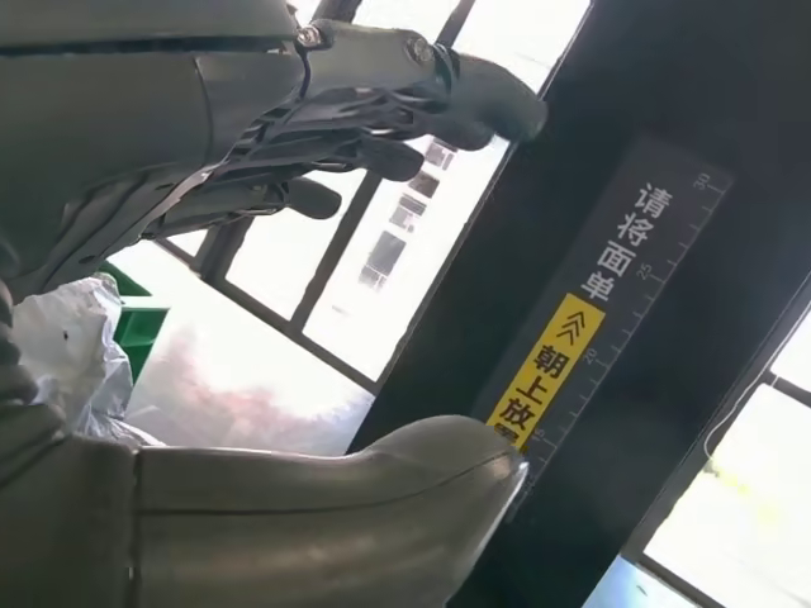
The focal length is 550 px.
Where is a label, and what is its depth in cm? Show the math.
Pixel: (591, 324)
Opposite edges: (541, 297), (624, 348)
Span in pixels = √((624 − 541)² + (348 − 297)²) = 97 px
Physical span ≈ 3.1 cm
Distance from the camera = focal length × physical span ÷ span in pixels = 550 × 3.1 ÷ 97 = 17.6 cm
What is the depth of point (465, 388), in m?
0.200
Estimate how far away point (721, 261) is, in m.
0.166
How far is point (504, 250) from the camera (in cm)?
19.5
